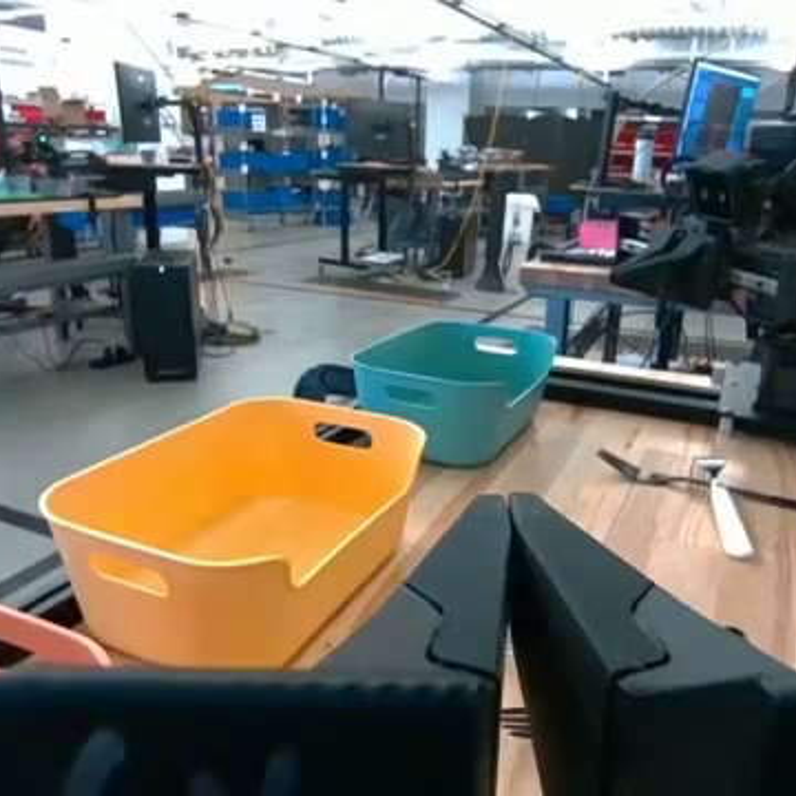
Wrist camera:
Question: Would the gripper, opening to 370 mm, be too small for the yellow bin at (228,527)?
[A] Yes
[B] No
Answer: B

Question: which way would the yellow bin at (228,527) have to go, left or right, to be in the middle of the frame horizontally?
[A] right
[B] left
Answer: A

